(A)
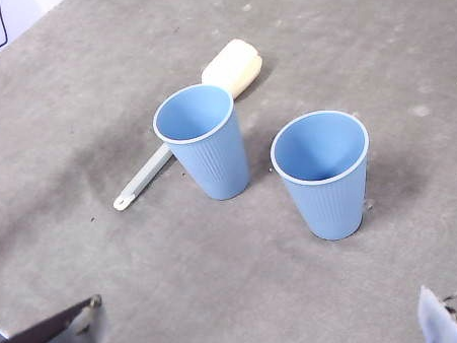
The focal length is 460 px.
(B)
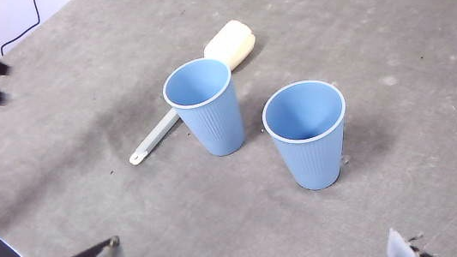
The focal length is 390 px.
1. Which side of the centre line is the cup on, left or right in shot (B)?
right
